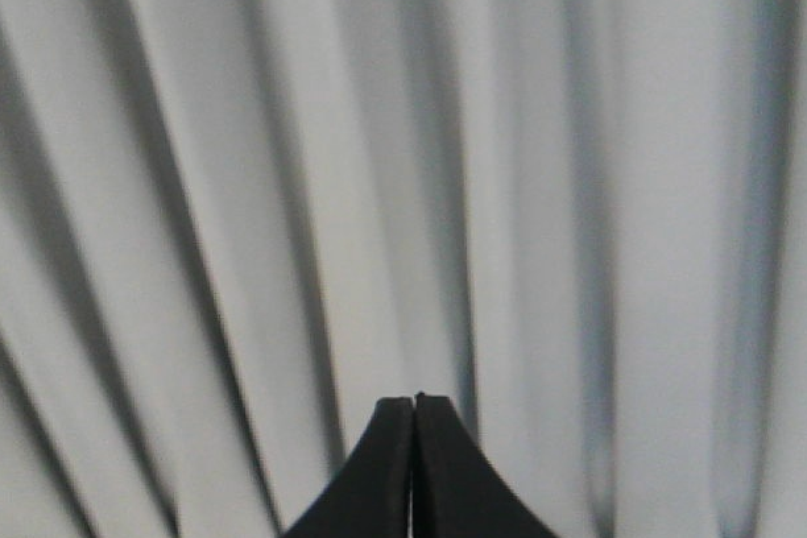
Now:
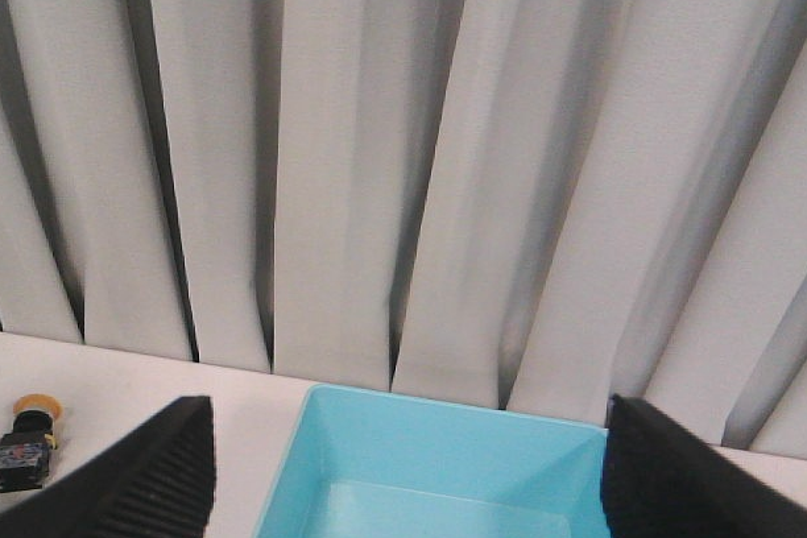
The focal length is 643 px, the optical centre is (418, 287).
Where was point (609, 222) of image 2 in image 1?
[665, 345]
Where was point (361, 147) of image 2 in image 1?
[409, 320]
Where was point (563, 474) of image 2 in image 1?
out of view
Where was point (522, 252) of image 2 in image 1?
[587, 389]
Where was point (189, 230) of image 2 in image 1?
[265, 427]
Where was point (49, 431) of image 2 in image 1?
out of view
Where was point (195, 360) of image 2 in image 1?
out of view
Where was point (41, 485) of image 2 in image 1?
out of view
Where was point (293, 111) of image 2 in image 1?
[342, 301]
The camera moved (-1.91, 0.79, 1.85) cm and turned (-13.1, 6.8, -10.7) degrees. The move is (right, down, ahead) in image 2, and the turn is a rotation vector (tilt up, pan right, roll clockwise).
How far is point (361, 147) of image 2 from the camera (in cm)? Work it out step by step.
In image 1: (409, 320)
Lens distortion: small
Without the rotation = (409, 320) rotated by (13.1, -6.8, 10.7) degrees = (339, 162)
Disparity in x = 339 - 361 = -22 px
Pixels from centre = 339 - 418 = -79 px
Depth = (focal length * move right - pixels from centre * move ahead) / disparity = (643 * (-1.91) - (-79) * 1.85) / (-22) = (-1228.13 - (-146.15)) / (-22) = -1081.98 / (-22) = 49.2 cm
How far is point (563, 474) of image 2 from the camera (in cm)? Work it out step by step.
In image 1: out of view, so can't triangulate
Depth by eye ≈ 53.7 cm
